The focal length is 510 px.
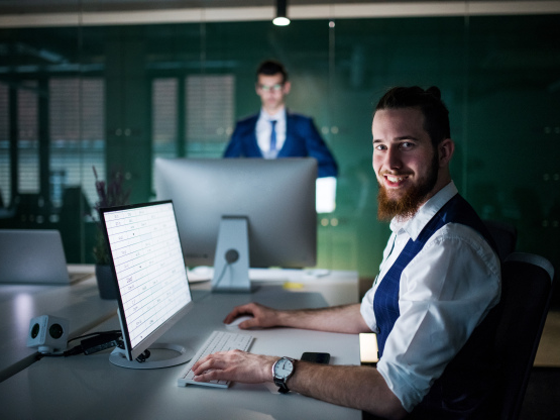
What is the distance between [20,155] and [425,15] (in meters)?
3.89

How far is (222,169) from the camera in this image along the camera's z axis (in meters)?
2.06

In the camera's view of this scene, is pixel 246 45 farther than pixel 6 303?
Yes

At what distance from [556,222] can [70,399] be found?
4254 mm

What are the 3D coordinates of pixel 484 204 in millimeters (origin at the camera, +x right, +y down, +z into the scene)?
(1741, -47, 4363)

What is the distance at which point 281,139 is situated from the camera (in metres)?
3.85

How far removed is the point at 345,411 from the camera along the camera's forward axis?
1.06m

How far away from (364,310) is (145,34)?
385 cm

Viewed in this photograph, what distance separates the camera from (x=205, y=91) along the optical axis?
14.9 feet

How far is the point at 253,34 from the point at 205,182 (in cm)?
279

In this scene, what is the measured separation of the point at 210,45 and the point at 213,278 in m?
2.99

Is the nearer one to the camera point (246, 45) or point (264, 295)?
point (264, 295)

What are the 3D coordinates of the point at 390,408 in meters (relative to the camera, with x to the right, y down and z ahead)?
(0.23, 0.41, 1.07)

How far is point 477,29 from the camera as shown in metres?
4.30

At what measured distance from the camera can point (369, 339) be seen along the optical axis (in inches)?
152

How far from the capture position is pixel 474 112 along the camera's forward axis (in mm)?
4311

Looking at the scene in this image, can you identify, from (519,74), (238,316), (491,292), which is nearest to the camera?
(491,292)

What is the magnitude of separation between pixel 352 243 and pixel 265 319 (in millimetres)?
2969

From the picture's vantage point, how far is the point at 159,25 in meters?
4.59

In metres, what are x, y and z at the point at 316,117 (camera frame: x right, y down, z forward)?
(0.32, -0.80, 4.45)

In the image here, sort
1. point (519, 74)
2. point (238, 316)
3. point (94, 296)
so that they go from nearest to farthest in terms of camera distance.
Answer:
1. point (238, 316)
2. point (94, 296)
3. point (519, 74)

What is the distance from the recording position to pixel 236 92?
178 inches
